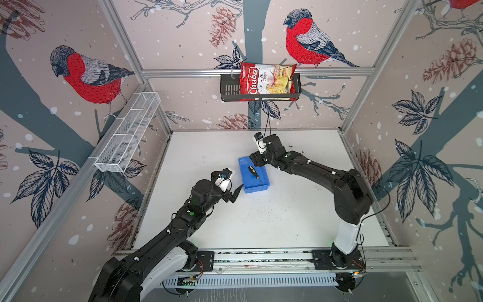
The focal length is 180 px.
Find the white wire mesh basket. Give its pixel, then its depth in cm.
(117, 153), 71.7 cm
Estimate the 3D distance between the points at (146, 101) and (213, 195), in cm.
63.5
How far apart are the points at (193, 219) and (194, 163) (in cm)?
52.8
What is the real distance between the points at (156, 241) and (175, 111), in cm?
84.7
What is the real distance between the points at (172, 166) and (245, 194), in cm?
45.3
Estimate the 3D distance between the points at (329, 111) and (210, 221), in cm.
95.8
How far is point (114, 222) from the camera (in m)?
0.774
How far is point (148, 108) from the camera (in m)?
0.831
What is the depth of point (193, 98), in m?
1.092
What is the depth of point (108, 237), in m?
0.737
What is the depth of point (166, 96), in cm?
107.5
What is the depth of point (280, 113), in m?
1.202
